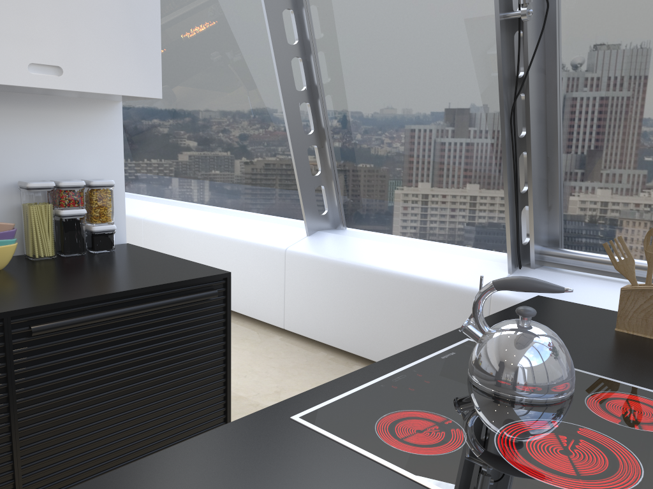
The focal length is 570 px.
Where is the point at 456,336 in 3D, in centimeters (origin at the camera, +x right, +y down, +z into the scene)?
(35, 25, 151)

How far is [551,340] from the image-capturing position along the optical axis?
1.16m

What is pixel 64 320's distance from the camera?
1726mm

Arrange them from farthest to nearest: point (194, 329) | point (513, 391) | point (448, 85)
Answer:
point (448, 85) → point (194, 329) → point (513, 391)

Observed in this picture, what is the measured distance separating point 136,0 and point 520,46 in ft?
5.50

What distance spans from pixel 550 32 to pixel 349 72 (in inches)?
51.6

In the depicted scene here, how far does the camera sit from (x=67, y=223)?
2343 mm

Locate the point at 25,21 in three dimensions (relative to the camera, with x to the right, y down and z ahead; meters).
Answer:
(-1.05, -0.77, 1.96)

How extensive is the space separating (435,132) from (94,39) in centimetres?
195

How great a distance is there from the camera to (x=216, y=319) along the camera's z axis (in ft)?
7.12

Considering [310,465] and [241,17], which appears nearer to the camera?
[310,465]

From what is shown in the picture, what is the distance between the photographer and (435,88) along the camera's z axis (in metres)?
3.24

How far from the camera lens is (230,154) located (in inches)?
189

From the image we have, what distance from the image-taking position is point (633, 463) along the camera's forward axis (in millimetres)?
910

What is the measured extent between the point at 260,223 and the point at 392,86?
161 centimetres

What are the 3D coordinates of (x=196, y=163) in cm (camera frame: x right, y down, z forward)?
(-120, -75, 522)

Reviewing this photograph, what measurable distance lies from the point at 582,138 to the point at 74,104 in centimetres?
238

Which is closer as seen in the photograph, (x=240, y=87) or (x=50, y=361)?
(x=50, y=361)

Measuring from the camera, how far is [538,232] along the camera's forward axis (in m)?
2.97

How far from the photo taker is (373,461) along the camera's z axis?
898 millimetres

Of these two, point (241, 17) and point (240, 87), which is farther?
point (240, 87)

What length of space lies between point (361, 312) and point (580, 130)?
1.59 meters

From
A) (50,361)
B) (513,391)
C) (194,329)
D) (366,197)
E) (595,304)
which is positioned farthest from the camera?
(366,197)
